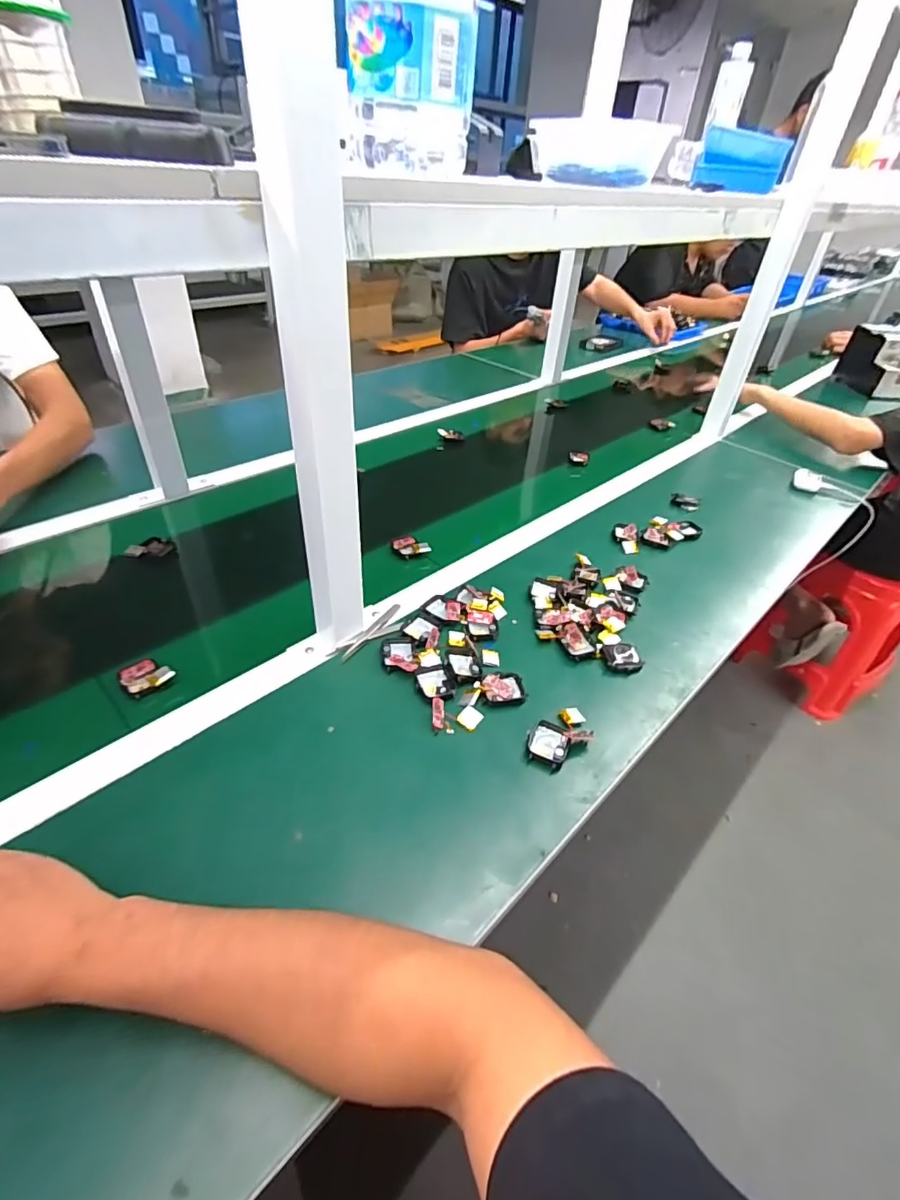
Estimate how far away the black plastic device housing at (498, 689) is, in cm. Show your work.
Edge pixels: (476, 690), (525, 690)
True size parallel to the image plane: about 5.2 cm
Apparent size = 525 - 476 = 49 px
Focal length: about 530 px
Depth = focal length * true size / apparent size = 530 * 5.2 / 49 = 56.2 cm
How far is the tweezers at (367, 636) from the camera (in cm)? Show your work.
Edge pixels: (341, 660), (399, 605)
True size parallel to the image plane: about 9.3 cm
Apparent size = sqrt((399 - 341)^2 + (660 - 605)^2) = 80 px
Depth = focal length * true size / apparent size = 530 * 9.3 / 80 = 61.6 cm
